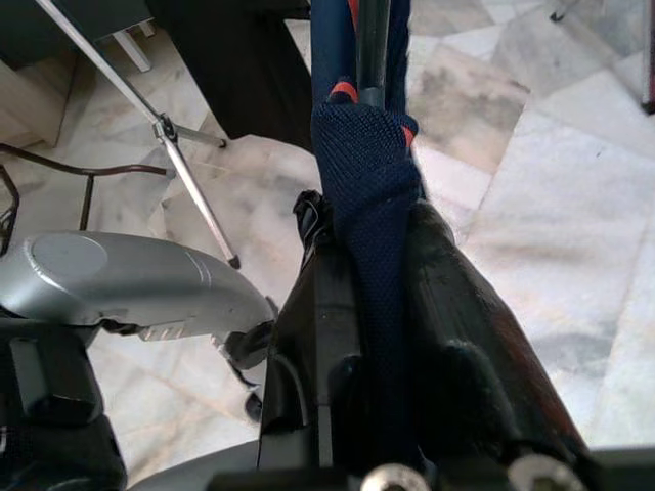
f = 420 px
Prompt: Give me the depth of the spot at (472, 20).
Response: 49 in

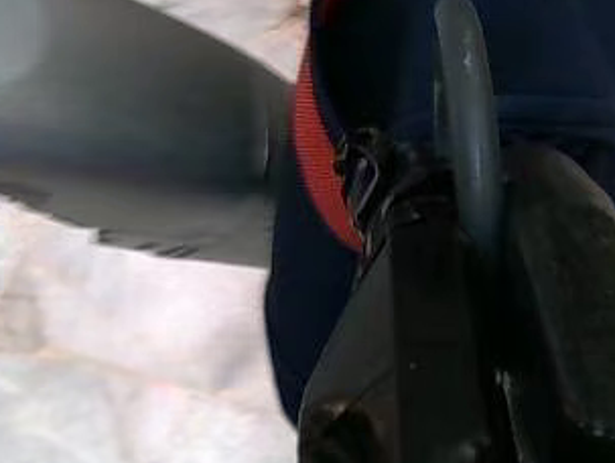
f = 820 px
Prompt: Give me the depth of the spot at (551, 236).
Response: 3 in

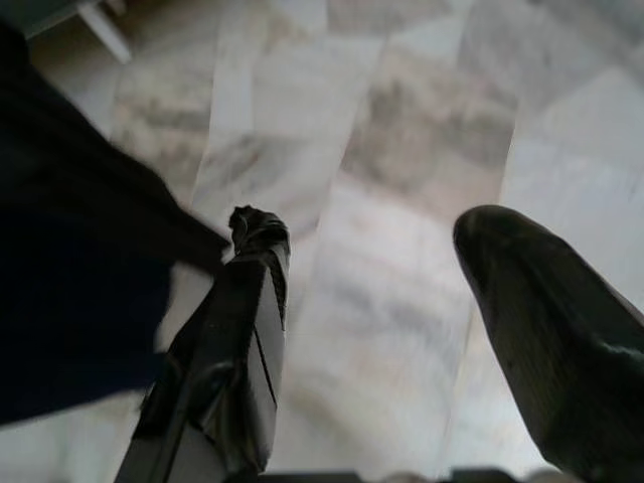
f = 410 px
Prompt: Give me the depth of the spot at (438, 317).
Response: 26 in

